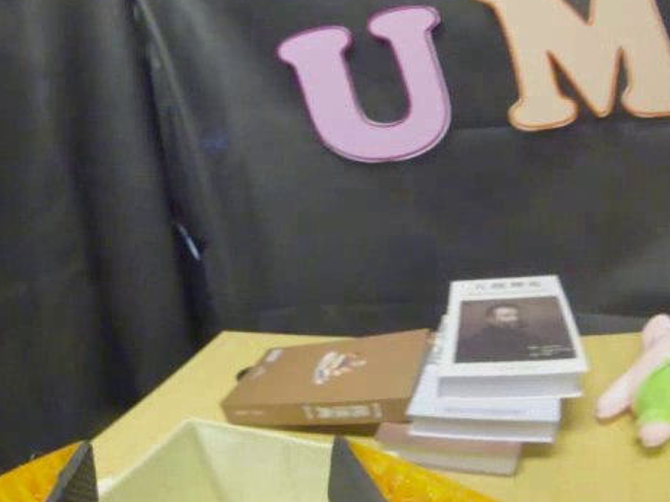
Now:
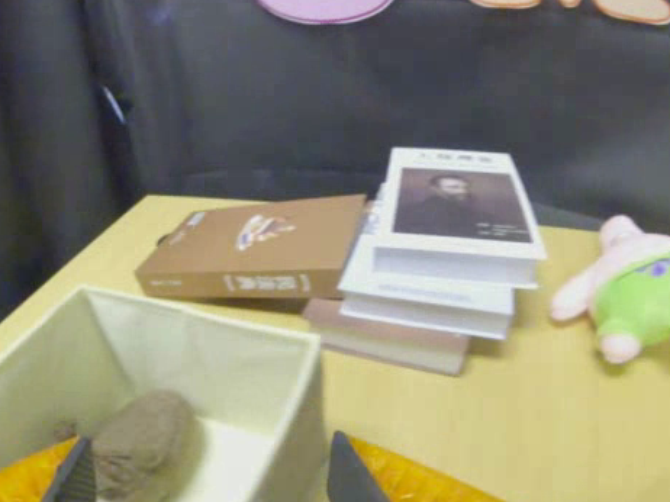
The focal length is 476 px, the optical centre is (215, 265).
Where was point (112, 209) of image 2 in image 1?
[190, 346]
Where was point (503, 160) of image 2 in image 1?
[551, 282]
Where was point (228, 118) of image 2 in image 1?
[299, 255]
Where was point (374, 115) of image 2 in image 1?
[433, 249]
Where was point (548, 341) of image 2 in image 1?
[594, 437]
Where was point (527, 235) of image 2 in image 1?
[572, 352]
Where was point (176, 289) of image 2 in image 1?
[258, 418]
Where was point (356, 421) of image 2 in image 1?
out of view
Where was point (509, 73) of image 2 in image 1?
[551, 193]
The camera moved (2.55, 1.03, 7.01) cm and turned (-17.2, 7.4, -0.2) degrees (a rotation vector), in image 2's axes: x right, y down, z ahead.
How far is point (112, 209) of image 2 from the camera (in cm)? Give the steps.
In image 1: (190, 346)
Lens distortion: too large to triangulate
Estimated depth ≈ 100.3 cm
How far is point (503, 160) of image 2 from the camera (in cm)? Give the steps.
In image 1: (551, 282)
Lens distortion: too large to triangulate
Estimated depth ≈ 55.4 cm
